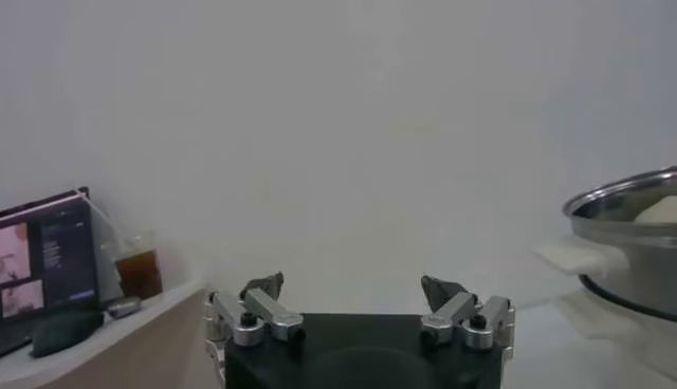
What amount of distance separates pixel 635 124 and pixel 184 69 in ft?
2.67

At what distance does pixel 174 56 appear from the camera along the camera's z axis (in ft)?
2.21

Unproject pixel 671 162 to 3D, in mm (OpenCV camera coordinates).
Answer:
(556, -64, 579)

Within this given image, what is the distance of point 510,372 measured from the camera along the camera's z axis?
0.45m

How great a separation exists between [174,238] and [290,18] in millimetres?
479

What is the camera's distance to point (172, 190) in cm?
68.9

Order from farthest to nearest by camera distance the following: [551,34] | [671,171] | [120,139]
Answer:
[120,139]
[551,34]
[671,171]

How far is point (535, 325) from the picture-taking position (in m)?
0.55

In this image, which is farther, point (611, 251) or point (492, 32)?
point (492, 32)

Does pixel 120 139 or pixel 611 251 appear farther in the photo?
pixel 120 139

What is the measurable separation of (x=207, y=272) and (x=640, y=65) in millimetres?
851

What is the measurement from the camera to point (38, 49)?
0.71 m

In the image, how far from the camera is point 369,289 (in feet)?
2.16

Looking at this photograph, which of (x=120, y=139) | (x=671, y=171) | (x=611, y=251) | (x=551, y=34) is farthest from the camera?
(x=120, y=139)

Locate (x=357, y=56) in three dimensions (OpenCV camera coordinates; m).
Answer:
(0.033, -0.260, 0.632)

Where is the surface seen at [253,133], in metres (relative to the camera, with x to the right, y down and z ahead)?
(-0.162, -0.126, 0.664)

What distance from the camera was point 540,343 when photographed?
498 mm

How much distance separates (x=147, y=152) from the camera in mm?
691

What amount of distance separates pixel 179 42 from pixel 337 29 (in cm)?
31.0

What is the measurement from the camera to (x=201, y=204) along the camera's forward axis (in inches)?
26.92

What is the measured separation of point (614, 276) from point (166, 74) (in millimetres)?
752

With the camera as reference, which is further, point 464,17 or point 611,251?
point 464,17

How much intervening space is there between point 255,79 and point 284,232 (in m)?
0.29
